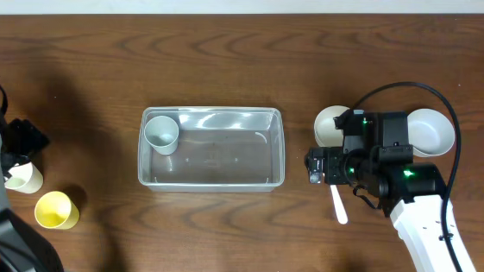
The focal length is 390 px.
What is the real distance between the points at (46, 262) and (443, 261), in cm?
46.2
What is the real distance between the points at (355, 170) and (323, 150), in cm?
7.6
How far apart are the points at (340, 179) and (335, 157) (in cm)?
4.1
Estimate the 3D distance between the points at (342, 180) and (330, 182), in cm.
2.5
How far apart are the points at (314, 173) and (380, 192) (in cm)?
18.6
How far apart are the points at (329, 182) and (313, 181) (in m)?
0.032
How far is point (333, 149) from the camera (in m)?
0.690
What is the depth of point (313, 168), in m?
0.709
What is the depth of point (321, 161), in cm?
71.0
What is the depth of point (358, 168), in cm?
63.9
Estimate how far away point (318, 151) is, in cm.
70.7
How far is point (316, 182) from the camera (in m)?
0.721
